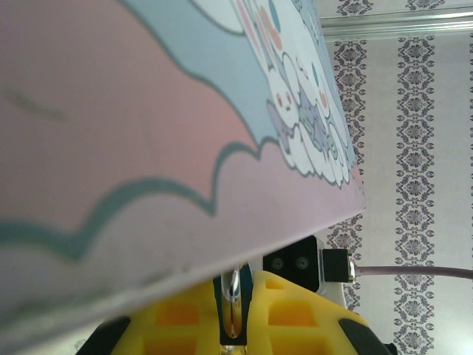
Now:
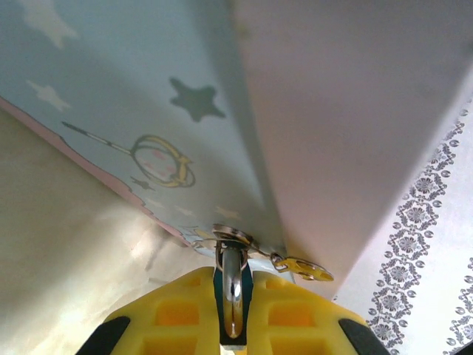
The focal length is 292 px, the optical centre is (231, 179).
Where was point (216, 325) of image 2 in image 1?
on the gripper
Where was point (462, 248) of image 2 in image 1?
[387, 234]
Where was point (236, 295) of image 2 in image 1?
moved
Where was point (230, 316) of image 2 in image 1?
moved
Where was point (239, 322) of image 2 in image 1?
moved
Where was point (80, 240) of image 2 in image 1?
out of view
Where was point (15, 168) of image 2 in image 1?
out of view
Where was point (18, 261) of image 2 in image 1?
out of view
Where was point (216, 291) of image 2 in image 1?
on the gripper
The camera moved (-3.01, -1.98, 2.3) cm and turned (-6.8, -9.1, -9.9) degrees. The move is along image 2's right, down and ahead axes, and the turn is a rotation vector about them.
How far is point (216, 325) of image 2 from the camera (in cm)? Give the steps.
In image 1: it moves with the camera, so can't triangulate
Estimated depth ≈ 6.1 cm
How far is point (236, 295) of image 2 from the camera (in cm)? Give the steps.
In image 1: it moved, so can't triangulate
Estimated depth ≈ 7.5 cm
